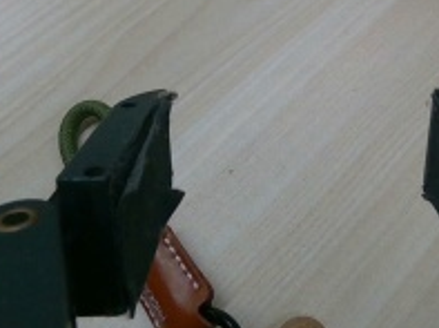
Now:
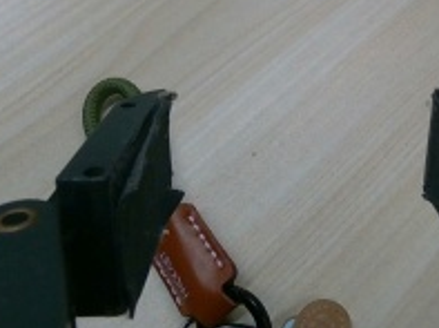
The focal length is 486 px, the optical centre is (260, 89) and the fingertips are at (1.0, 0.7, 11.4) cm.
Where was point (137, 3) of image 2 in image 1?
[111, 23]
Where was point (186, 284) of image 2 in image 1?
[163, 307]
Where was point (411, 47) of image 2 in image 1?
[385, 58]
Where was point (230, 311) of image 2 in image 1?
out of view
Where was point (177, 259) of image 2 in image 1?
[154, 282]
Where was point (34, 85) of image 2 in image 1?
[11, 110]
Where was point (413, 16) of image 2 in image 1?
[387, 26]
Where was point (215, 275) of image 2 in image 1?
[191, 297]
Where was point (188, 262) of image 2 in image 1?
[165, 284]
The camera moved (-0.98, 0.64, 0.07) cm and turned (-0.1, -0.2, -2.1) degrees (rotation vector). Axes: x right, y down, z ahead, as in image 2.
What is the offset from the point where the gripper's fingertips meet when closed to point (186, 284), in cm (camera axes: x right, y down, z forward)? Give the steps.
Match in image 1: (163, 307)
Lens distortion: small
Without the rotation = (163, 307) rotated by (0.1, 0.2, 2.1) degrees = (157, 302)
Shift in x = 157 − 186 = -29 px
Pixels from centre = 157 − 260 = -103 px
Depth = (focal length × move right − pixels from centre × move ahead) / shift = (486 × (-0.98) − (-103) × 0.07) / (-29) = (-476.28 − (-7.21)) / (-29) = -469.07 / (-29) = 16.2 cm
Right of the camera = (x − centre x) × depth / focal length = (186 − 260) × 16.2 / 486 = -2.5 cm
Down from the camera = (y − centre y) × depth / focal length = (284 − 89) × 16.2 / 486 = 6.5 cm
From the fingertips = (right, down, depth) − fingertips = (-2.5, 6.5, 16.2) − (1.0, 0.7, 11.4) = (-3.5, 5.8, 4.8) cm
Would the fingertips close on that exact spot? no
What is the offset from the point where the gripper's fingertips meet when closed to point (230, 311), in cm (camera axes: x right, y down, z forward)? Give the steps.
Match in image 1: out of view, so can't triangulate
Depth by eye ≈ 15.9 cm
Right of the camera = (x − centre x) × depth / focal length = (230 − 260) × 15.9 / 486 = -1.0 cm
Down from the camera = (y − centre y) × depth / focal length = (311 − 89) × 15.9 / 486 = 7.3 cm
From the fingertips = (right, down, depth) − fingertips = (-1.0, 7.3, 15.9) − (1.0, 0.7, 11.4) = (-2.0, 6.6, 4.5) cm
Would the fingertips close on that exact spot? no
